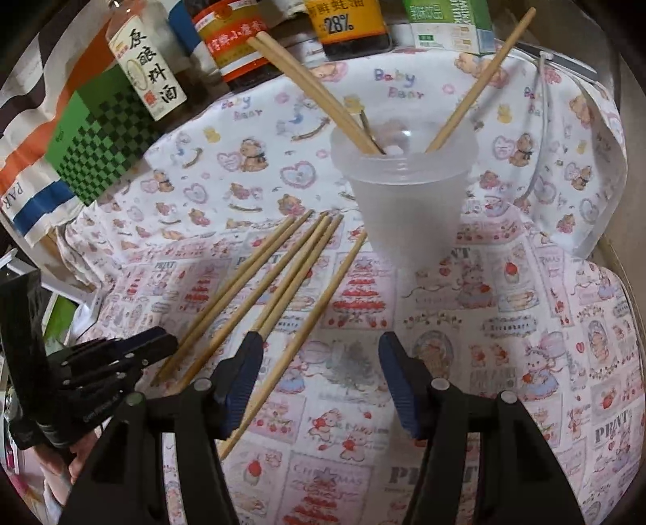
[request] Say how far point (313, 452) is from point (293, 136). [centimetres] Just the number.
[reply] 24.3
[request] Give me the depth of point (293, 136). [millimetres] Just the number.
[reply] 193
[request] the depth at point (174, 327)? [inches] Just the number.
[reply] 8.9
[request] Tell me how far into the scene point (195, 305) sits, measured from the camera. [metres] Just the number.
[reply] 0.237
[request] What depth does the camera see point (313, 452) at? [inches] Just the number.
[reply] 4.9
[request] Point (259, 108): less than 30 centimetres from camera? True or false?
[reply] true
